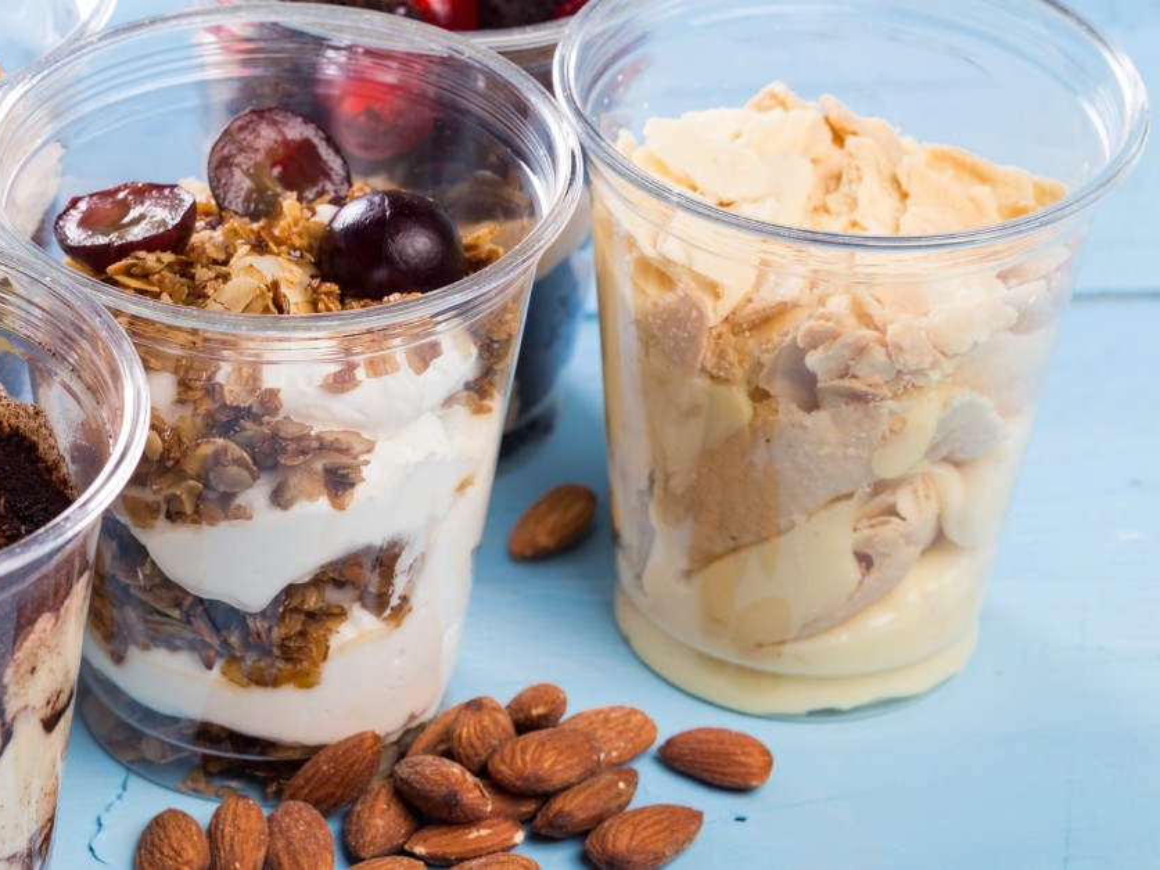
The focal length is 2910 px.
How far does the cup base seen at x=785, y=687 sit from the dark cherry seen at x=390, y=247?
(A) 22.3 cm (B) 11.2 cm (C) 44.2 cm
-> B
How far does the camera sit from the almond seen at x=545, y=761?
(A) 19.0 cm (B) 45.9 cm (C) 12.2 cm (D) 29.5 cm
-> B
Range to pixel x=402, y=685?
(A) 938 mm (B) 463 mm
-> B
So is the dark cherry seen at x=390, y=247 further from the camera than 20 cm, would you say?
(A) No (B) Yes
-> B
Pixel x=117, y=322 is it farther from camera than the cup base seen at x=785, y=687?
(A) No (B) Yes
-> A
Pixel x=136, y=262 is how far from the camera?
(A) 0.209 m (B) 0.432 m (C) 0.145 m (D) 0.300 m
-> B
